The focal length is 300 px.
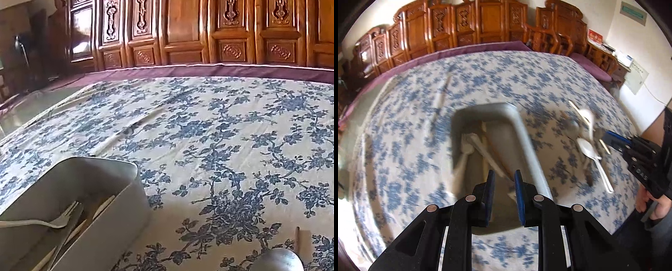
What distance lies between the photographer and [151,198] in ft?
1.086

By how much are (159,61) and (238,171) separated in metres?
1.284

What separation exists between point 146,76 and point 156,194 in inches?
41.30

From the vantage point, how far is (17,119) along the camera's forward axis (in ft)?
2.683

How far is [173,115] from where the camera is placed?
0.537 meters

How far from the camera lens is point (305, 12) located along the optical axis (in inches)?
43.59

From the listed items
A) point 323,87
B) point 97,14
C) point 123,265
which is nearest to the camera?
point 123,265

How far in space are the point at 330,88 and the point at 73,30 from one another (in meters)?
1.695

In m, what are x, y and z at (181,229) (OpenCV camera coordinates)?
(0.013, 0.088, 0.275)

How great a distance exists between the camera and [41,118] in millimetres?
729

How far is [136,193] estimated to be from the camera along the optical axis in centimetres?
27.1

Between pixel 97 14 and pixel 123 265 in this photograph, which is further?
pixel 97 14

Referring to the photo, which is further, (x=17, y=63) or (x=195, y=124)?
(x=17, y=63)

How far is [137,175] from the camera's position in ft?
0.902

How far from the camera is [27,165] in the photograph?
19.50 inches

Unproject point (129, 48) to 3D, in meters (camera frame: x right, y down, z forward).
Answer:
(-0.216, -0.490, 1.626)

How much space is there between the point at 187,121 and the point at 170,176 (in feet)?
0.530

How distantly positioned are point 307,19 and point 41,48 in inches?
63.67

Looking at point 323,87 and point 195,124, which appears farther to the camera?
point 323,87

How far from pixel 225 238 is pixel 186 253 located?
3.8cm

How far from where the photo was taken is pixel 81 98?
2.560 feet

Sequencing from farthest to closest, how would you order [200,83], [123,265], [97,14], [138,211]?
[97,14] > [200,83] > [138,211] > [123,265]

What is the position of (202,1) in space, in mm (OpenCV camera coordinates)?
(142, -650, 1343)
